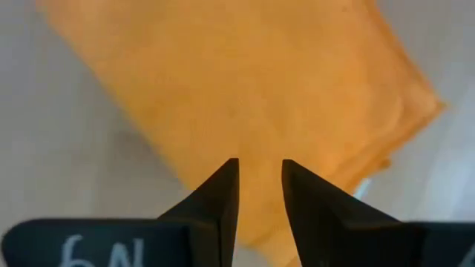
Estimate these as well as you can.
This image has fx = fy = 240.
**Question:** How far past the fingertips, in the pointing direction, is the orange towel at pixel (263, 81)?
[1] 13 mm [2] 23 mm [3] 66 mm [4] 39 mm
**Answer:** [3]

